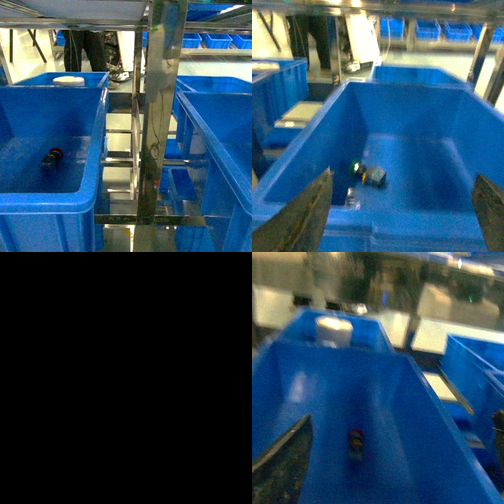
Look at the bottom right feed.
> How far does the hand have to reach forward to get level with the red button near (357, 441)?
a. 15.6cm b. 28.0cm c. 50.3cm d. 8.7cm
b.
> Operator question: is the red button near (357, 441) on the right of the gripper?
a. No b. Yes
a.
